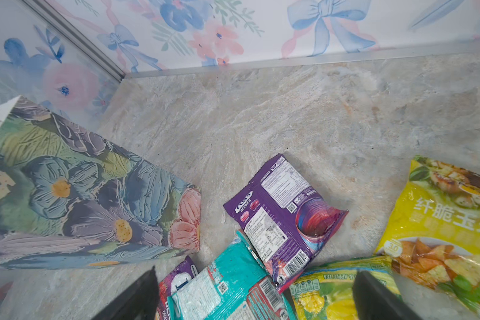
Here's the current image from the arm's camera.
### With x counting up from the image's left edge, would assigning the yellow chips packet at (470, 227)'s x to the purple packet at (287, 221) by mistake give an x that is too large or too small?
too large

### Would the teal packet at (228, 306) have to move rightward in the image to sit directly above or below the yellow chips packet at (470, 227)?
yes

